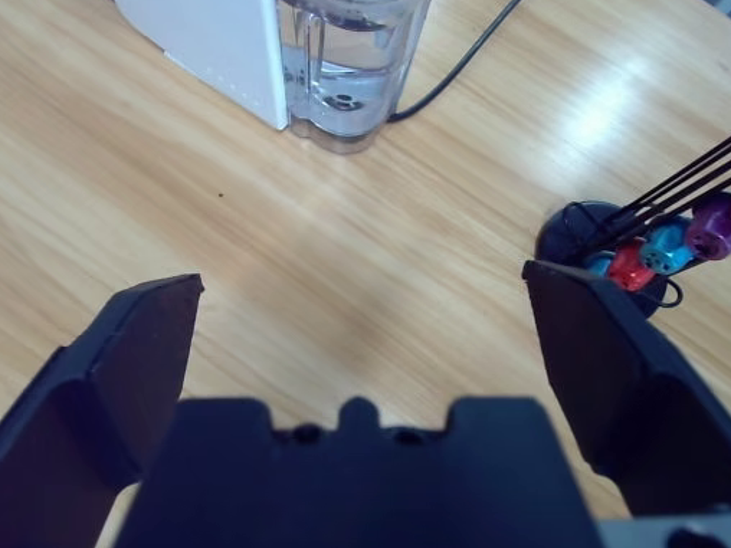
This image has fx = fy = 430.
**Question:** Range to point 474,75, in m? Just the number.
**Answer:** 0.408

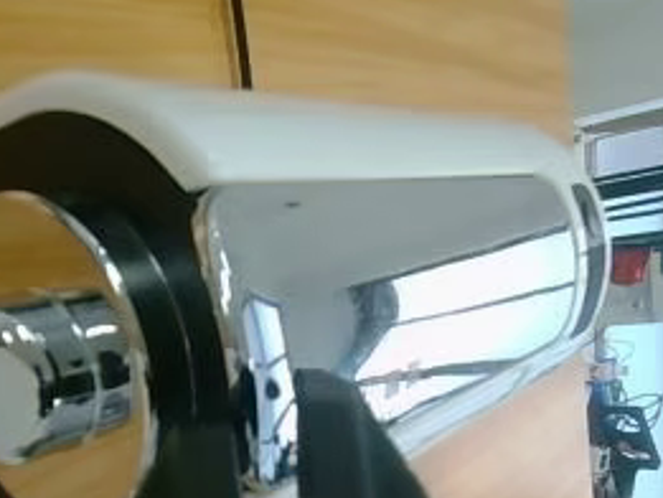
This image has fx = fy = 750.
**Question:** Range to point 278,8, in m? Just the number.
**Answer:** 0.519

